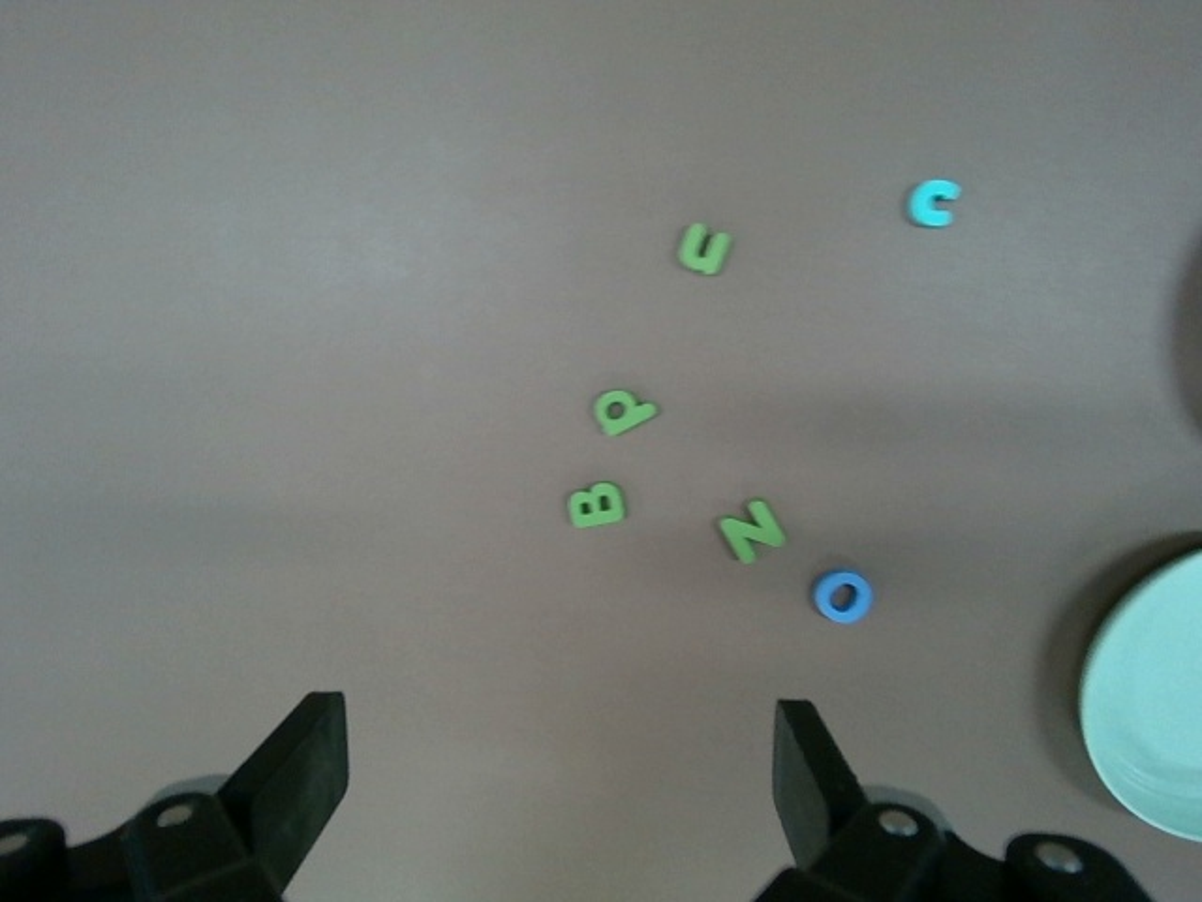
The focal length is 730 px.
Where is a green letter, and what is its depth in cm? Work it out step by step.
Pixel: (761, 530)
Opposite edges: (728, 545), (774, 518)
Span in the image = √((774 - 728)² + (545 - 518)²) = 53 px
Real span ≈ 3.2 cm
Depth = focal length × real span / span in the image = 730 × 3.2 / 53 = 44.1 cm
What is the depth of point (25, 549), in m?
0.462
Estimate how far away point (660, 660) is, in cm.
46.5
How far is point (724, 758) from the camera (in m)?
0.477
